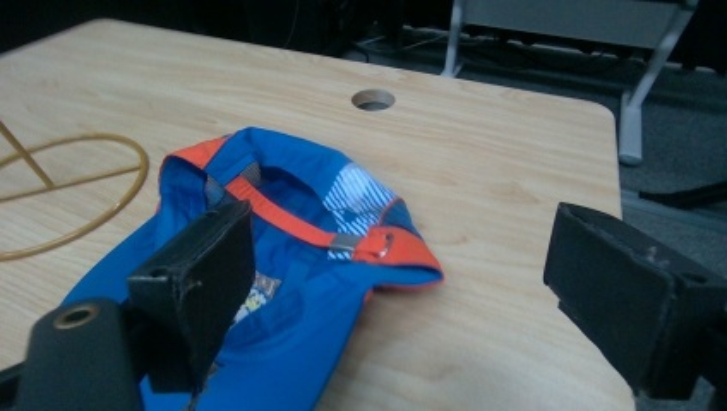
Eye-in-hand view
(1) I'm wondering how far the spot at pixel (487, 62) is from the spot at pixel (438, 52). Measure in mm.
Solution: Somewhere around 265 millimeters.
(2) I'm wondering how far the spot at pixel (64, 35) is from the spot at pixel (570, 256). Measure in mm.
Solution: Somewhere around 795 millimeters.
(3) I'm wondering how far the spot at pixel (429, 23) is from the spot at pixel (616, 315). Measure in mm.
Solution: Somewhere around 2251 millimeters.
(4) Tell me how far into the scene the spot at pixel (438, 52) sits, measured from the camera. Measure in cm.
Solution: 193.5 centimeters from the camera.
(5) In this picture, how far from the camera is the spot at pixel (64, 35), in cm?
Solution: 60.1 centimeters, roughly.
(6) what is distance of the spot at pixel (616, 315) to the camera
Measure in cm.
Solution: Somewhere near 7.3 centimeters.
